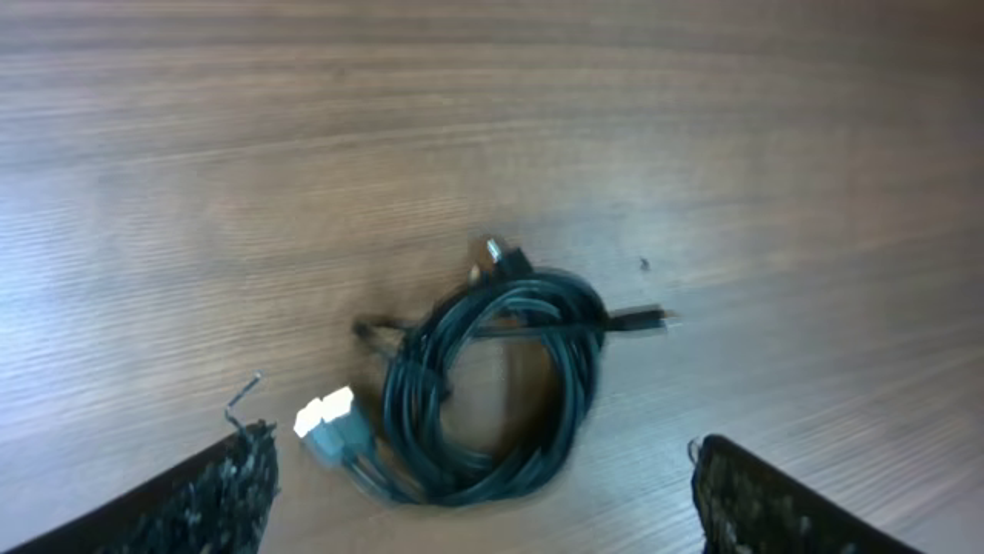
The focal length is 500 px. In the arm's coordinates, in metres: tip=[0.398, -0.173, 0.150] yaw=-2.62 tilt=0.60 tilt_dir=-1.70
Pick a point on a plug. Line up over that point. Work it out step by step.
Plug: pixel (332, 430)
Going straight down, the gripper lands at: (364, 349)
Error right in the picture ≈ -0.016 m
Error up in the picture ≈ -0.036 m
Picture right, in the arm's axes = (cos(yaw), sin(yaw)) = (cos(-2.62), sin(-2.62)) = (-0.867, -0.498)
Picture up, in the arm's axes = (-sin(yaw), cos(yaw)) = (0.498, -0.867)
Move = error right × picture right + error up × picture up = -0.016 × (-0.867, -0.498) + (-0.036) × (0.498, -0.867) = (-0.004, 0.039) m
Goal = tip + move = (0.398, -0.173) + (-0.004, 0.039) = (0.394, -0.134) m
Distance to move = √((-0.004)² + 0.039²) = 0.039 m
Lined up before the move (within 0.02 m)? 0.039 ≥ 0.02, so no
